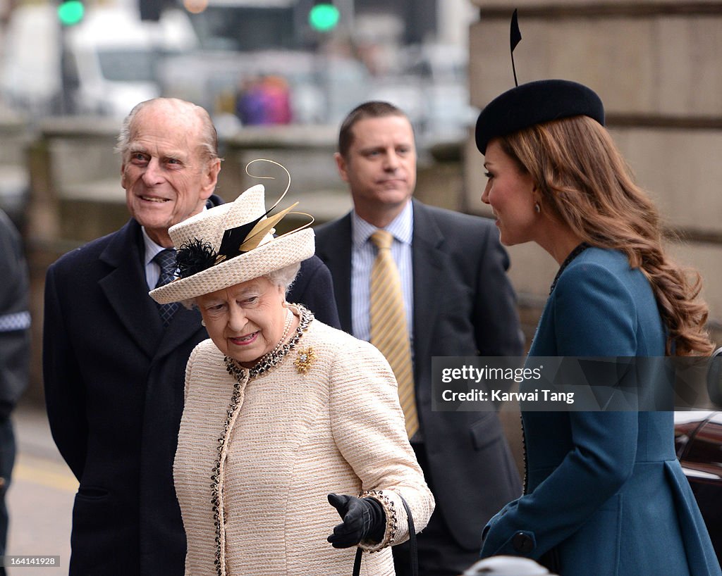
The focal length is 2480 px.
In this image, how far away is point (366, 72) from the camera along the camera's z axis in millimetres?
63250

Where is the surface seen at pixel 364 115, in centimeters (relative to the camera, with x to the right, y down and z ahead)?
(2, -73, 1051)

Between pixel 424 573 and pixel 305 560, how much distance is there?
379cm

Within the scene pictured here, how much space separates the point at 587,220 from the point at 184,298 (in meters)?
1.03

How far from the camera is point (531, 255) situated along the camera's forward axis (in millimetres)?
15703

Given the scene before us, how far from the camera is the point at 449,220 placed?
1048 centimetres

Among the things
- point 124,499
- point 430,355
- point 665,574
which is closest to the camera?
point 665,574

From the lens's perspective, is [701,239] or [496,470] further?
[701,239]

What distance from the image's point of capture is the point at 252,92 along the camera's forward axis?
47937 mm

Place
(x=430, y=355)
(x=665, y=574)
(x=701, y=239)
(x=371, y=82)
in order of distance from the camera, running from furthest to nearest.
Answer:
(x=371, y=82) > (x=701, y=239) > (x=430, y=355) > (x=665, y=574)

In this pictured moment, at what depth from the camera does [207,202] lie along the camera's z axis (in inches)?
325

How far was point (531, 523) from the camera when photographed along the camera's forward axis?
18.7 feet

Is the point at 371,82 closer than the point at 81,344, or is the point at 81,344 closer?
the point at 81,344

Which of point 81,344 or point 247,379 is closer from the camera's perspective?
point 247,379

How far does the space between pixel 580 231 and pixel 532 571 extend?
1950 millimetres

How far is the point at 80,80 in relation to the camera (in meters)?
50.2

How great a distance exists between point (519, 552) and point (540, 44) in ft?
33.6

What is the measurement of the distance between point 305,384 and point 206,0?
70129 millimetres

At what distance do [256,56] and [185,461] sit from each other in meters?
54.5

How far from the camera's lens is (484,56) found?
643 inches

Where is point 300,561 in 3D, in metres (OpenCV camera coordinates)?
(-0.14, 0.66, 5.93)

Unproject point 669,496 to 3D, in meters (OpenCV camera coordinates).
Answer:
(0.73, 0.49, 5.88)

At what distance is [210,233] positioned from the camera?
6258mm
